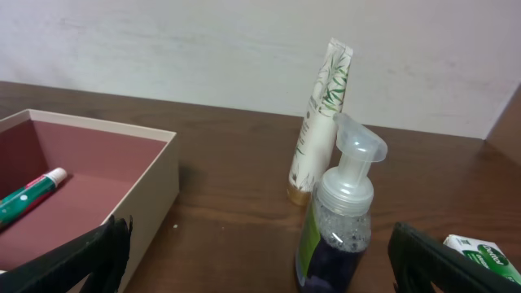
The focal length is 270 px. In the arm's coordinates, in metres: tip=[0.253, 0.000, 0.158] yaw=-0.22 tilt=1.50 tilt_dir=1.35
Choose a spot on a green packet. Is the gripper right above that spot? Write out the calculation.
Green packet: pixel (482, 251)
Going straight down, the gripper lands: below the image
Error right in the image: about 0.253 m
Error up in the image: about 0.129 m
Image right, in the arm's axes = (cos(yaw), sin(yaw)) = (cos(-0.22), sin(-0.22)) = (0.976, -0.218)
Image up, in the arm's axes = (-sin(yaw), cos(yaw)) = (0.218, 0.976)
Move = error right * image right + error up * image up = 0.253 * (0.976, -0.218) + 0.129 * (0.218, 0.976) = (0.275, 0.071) m
New position = tip + move = (0.253, 0.000) + (0.275, 0.071) = (0.528, 0.071) m
Distance to move = sqrt(0.275^2 + 0.071^2) = 0.284 m
Lined up (within 0.02 m)? 0.284 >= 0.02, so no
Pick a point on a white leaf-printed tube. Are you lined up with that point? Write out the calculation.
White leaf-printed tube: pixel (315, 142)
Going straight down, the gripper lands: below the image
Error right in the image: about 0.070 m
Error up in the image: about 0.205 m
Image right, in the arm's axes = (cos(yaw), sin(yaw)) = (cos(-0.22), sin(-0.22)) = (0.976, -0.218)
Image up, in the arm's axes = (-sin(yaw), cos(yaw)) = (0.218, 0.976)
Move = error right * image right + error up * image up = 0.070 * (0.976, -0.218) + 0.205 * (0.218, 0.976) = (0.113, 0.185) m
New position = tip + move = (0.253, 0.000) + (0.113, 0.185) = (0.366, 0.185) m
Distance to move = sqrt(0.113^2 + 0.185^2) = 0.217 m
Lined up (within 0.02 m)? 0.217 >= 0.02, so no
